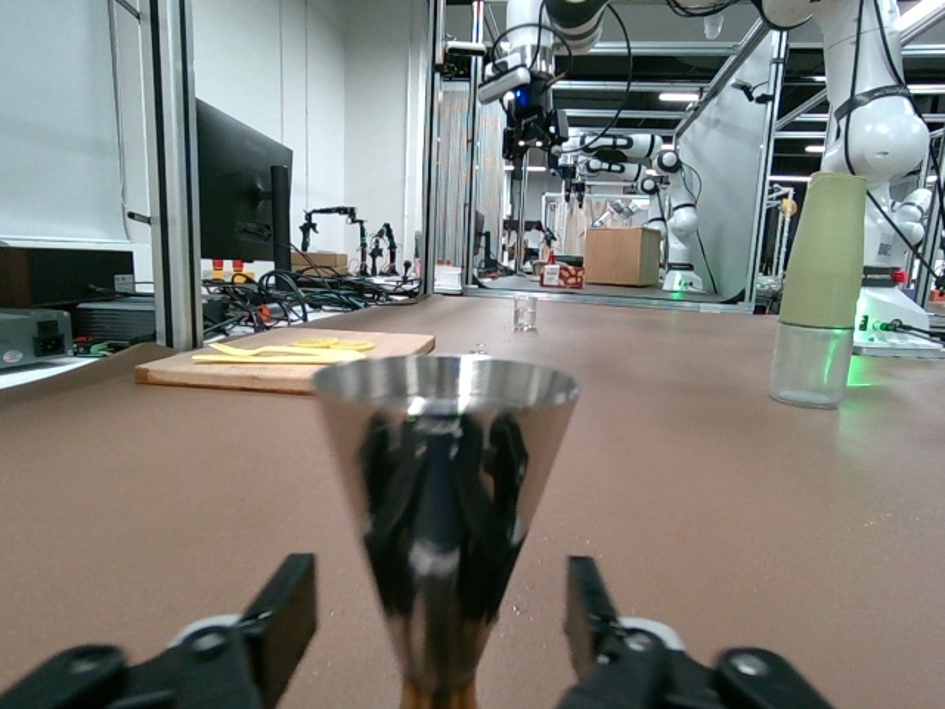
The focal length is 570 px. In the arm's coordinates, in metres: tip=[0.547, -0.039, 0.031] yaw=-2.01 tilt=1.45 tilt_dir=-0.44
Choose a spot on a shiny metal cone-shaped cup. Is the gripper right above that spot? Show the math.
Shiny metal cone-shaped cup: pixel (448, 442)
Going straight down, the gripper lands at: (441, 576)
Error right in the image ≈ 0.005 m
Error up in the image ≈ -0.062 m (as if seen from straight overhead; perspective puts the point's pixel above the landing spot)
Image right, in the arm's axes = (cos(yaw), sin(yaw)) = (cos(-2.01), sin(-2.01)) = (-0.425, -0.905)
Image up, in the arm's axes = (-sin(yaw), cos(yaw)) = (0.905, -0.425)
Move = error right × image right + error up × image up = 0.005 × (-0.425, -0.905) + (-0.062) × (0.905, -0.425) = (-0.058, 0.022) m
New position = tip + move = (0.547, -0.039) + (-0.058, 0.022) = (0.489, -0.017) m
Length of the move = √((-0.058)² + 0.022²) = 0.062 m
Lined up (within 0.02 m)? 0.062 ≥ 0.02, so no
